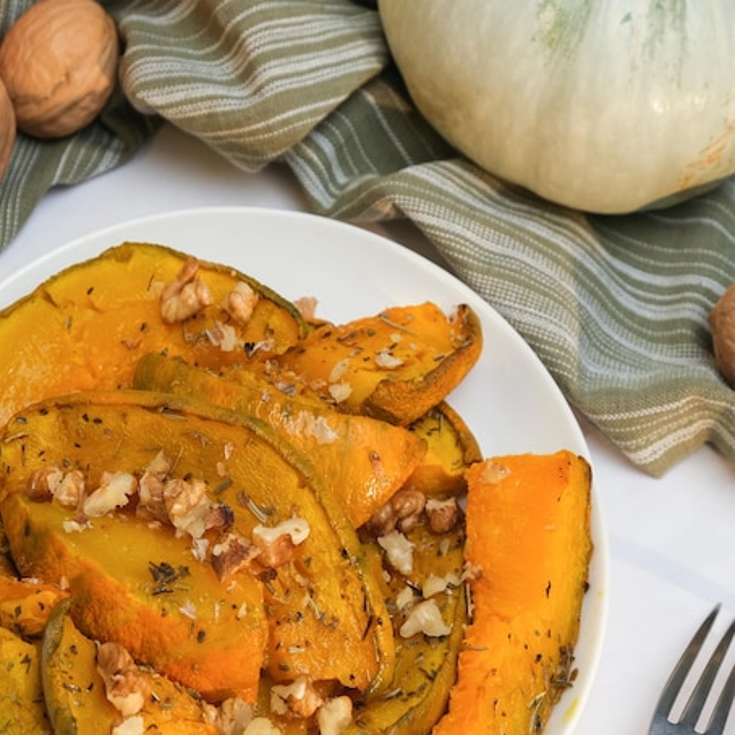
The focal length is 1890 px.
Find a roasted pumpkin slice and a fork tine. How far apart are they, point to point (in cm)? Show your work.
Roasted pumpkin slice: at (193, 497), depth ≈ 45.3 cm
Fork tine: at (684, 666), depth ≈ 49.1 cm
Gap in the image plane ≈ 13.4 cm
Depth gap = 49.1 − 45.3 = 3.8 cm
Total distance = √(gap in the image plane² + depth gap²) = √(13.4² + 3.8²) = 13.9 cm
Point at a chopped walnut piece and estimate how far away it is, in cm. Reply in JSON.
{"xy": [122, 679], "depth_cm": 43.3}
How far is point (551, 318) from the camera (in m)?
0.548
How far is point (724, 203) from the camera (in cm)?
58.6
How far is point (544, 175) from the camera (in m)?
0.557
